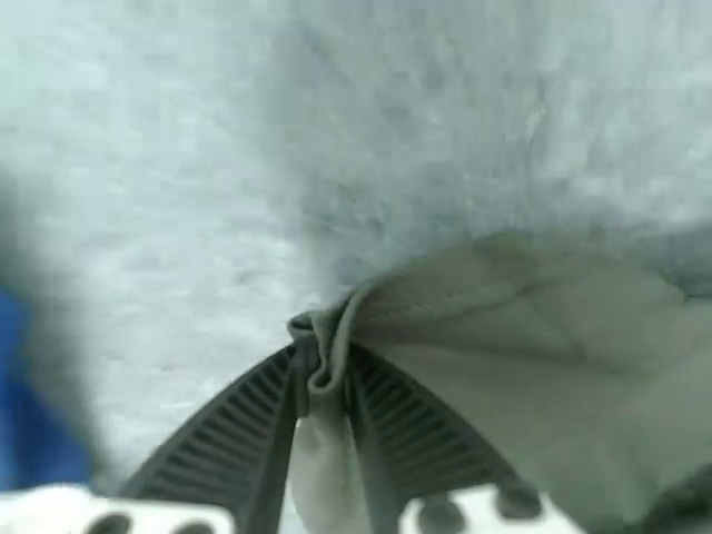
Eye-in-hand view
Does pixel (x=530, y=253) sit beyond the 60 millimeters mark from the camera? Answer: yes
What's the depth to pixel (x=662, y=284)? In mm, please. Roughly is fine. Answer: Maybe 149 millimeters.
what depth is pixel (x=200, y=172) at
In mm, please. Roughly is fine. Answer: Estimated at 150 millimeters.
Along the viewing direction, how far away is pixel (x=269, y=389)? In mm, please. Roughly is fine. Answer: 109 millimeters from the camera.
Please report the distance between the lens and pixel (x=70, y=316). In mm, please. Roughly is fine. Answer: 166 millimeters from the camera.
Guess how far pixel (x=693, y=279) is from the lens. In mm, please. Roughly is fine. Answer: Roughly 154 millimeters from the viewpoint.
